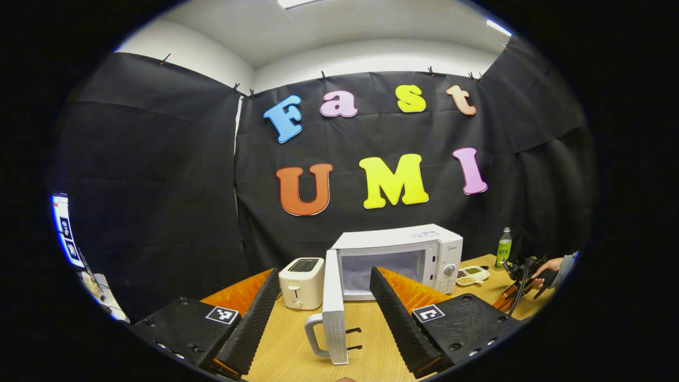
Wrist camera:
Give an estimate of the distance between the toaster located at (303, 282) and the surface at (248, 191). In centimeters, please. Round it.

68

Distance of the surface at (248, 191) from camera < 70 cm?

nope

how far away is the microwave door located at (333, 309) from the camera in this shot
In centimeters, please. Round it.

19

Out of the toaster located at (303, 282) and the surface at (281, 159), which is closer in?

toaster located at (303, 282)

